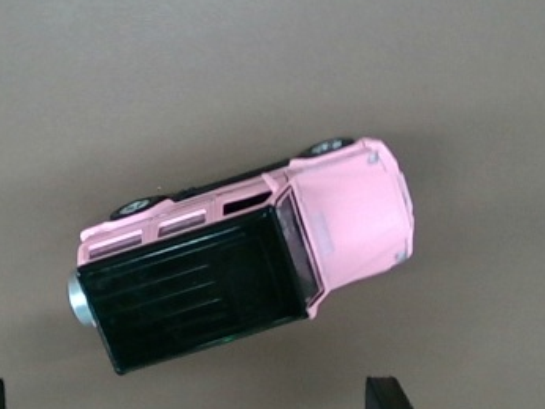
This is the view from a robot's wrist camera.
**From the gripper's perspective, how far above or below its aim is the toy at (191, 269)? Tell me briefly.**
That's 2.0 centimeters up, gripper frame.

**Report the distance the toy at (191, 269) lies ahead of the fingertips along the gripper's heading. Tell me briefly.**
I'd say 4.6 centimeters.

